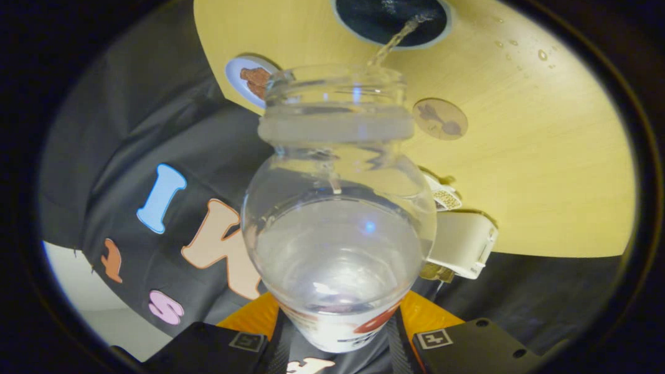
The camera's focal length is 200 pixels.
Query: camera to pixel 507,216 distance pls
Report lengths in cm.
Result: 30.7 centimetres, roughly.
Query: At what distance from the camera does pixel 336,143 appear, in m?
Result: Approximately 0.057 metres.
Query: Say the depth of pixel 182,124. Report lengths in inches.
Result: 24.2 inches from the camera.
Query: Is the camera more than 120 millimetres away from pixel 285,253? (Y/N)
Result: N
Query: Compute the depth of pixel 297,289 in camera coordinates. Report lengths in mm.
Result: About 61 millimetres.
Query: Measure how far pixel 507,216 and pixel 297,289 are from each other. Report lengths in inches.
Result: My estimate is 17.8 inches.
